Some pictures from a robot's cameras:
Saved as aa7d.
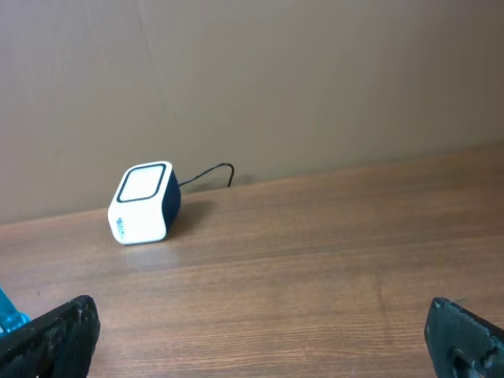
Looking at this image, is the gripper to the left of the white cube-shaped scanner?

no

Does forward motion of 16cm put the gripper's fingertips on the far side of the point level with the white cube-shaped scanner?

no

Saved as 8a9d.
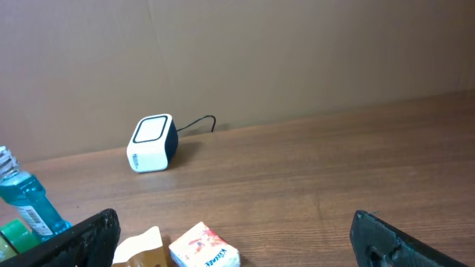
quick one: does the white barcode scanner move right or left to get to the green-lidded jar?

left

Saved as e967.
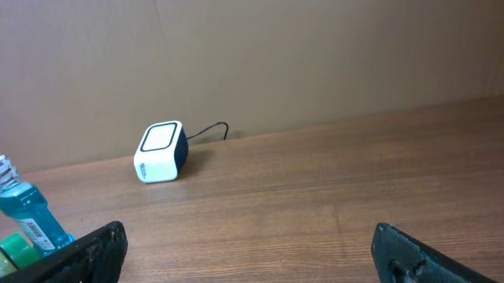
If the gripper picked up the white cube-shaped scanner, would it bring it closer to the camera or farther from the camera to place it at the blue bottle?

closer

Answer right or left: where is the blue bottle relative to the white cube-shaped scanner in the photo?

left

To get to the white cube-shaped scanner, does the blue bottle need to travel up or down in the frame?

up

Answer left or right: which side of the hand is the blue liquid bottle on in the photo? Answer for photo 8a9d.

left

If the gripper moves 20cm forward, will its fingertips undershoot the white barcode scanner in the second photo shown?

yes

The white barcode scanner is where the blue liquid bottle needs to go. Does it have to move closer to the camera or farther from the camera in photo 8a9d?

farther

